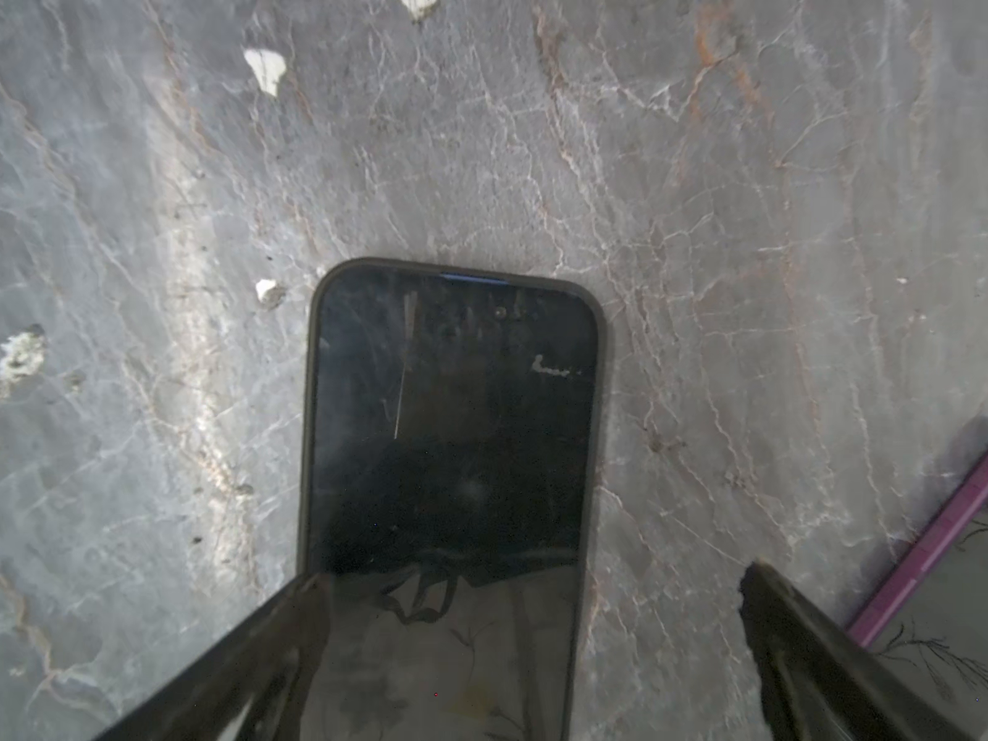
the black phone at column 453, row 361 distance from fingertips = 54 millimetres
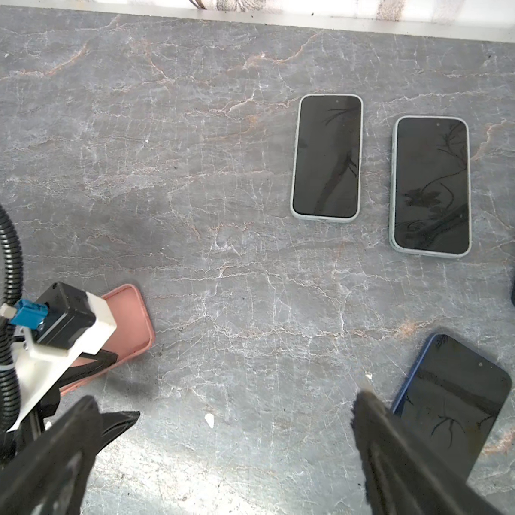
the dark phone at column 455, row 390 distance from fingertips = 282 millimetres
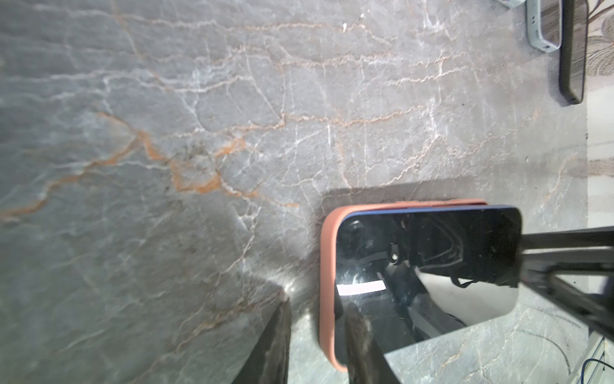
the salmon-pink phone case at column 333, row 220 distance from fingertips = 39 millimetres
